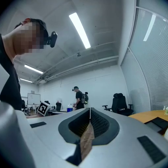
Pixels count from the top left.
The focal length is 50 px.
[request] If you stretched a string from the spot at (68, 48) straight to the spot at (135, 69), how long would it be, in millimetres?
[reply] 3020 mm
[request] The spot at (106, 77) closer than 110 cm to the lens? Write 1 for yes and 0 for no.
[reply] 0
